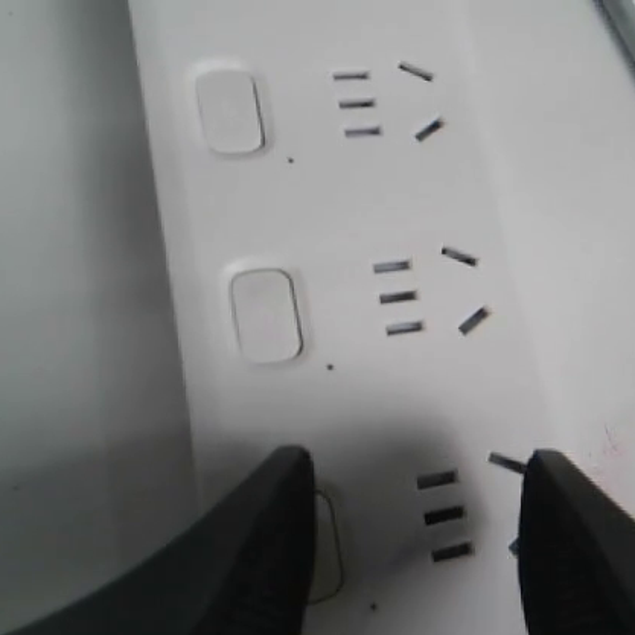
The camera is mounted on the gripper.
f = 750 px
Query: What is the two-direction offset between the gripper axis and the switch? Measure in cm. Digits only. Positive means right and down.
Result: (-1.6, 0.7)
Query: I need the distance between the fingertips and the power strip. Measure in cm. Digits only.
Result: 3.2
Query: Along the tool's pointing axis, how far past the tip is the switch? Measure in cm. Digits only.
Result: 0.8
